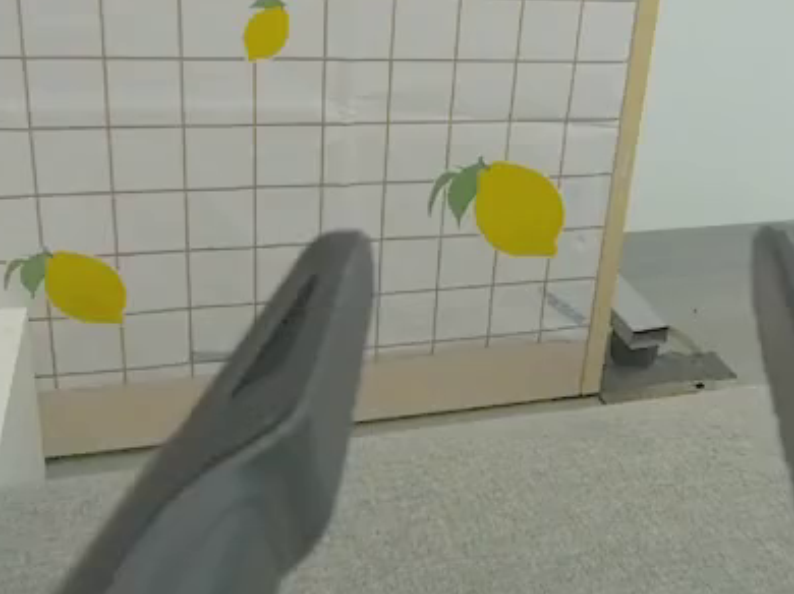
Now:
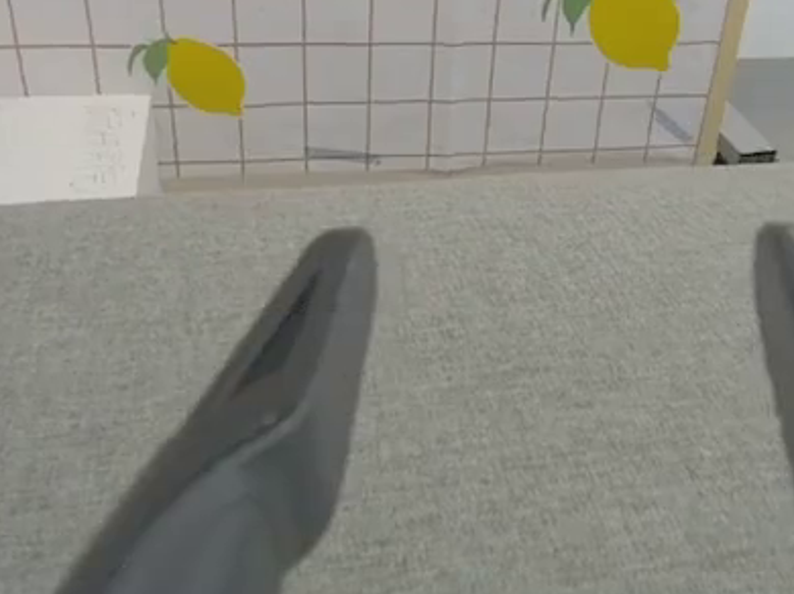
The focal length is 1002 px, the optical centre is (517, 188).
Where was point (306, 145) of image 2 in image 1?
[191, 349]
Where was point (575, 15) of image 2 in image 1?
[460, 208]
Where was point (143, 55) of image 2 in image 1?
[20, 270]
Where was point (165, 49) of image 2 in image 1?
[43, 263]
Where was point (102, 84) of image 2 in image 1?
out of view
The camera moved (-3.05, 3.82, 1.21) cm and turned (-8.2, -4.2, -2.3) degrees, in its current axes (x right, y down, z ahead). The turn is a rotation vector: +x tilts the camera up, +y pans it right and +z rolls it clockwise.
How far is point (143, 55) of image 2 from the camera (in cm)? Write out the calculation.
Same point in image 1: (20, 270)
Lens distortion: small
Without the rotation = (20, 270) rotated by (8.2, 4.2, 2.3) degrees = (109, 108)
Disparity in y = 108 − 55 = 53 px
Pixels from centre = 108 − 188 = -80 px
Depth = (focal length × move down − pixels from centre × move ahead) / disparity = (1002 × 3.82 − (-80) × 1.21) / 53 = (3827.64 − (-96.8)) / 53 = 3924.44 / 53 = 74.0 cm
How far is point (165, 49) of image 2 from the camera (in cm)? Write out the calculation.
Same point in image 1: (43, 263)
Lens distortion: small
Without the rotation = (43, 263) rotated by (8.2, 4.2, 2.3) degrees = (130, 102)
Disparity in y = 102 − 49 = 53 px
Pixels from centre = 102 − 188 = -86 px
Depth = (focal length × move down − pixels from centre × move ahead) / disparity = (1002 × 3.82 − (-86) × 1.21) / 53 = (3827.64 − (-104.06)) / 53 = 3931.7 / 53 = 74.2 cm
